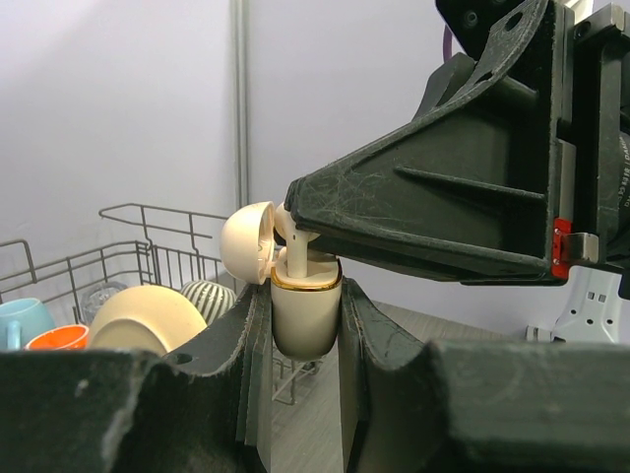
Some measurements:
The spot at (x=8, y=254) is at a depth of 58.2cm.
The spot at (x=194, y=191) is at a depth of 90.2cm.
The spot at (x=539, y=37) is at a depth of 13.3cm.
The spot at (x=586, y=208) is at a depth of 12.4cm.
